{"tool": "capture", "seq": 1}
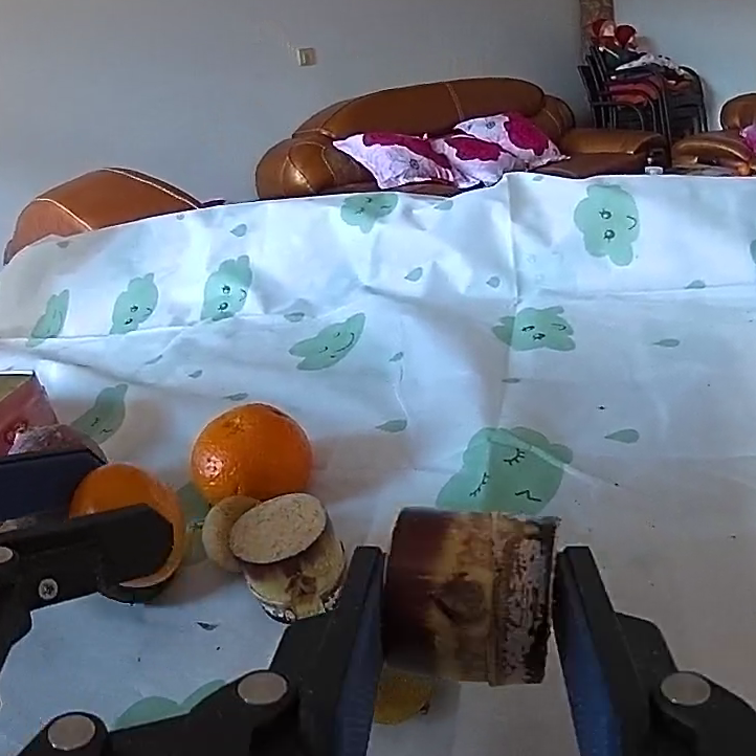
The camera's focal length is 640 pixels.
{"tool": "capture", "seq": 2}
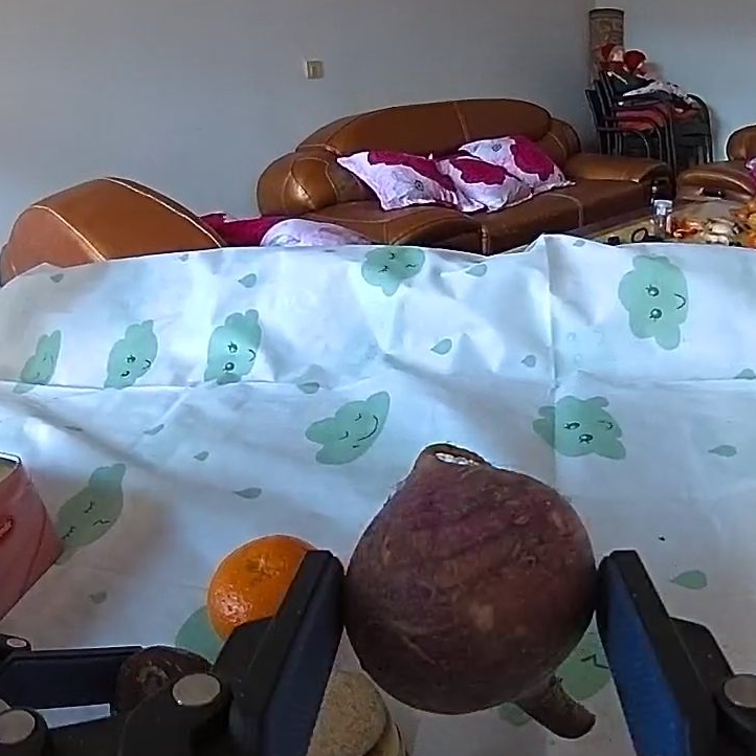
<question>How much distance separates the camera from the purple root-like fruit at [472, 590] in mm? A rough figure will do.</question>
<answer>99 millimeters from the camera.</answer>
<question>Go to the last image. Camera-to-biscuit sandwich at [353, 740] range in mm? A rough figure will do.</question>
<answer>It's 144 millimeters away.</answer>
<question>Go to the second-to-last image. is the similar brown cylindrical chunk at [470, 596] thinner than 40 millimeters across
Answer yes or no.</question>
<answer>Yes.</answer>
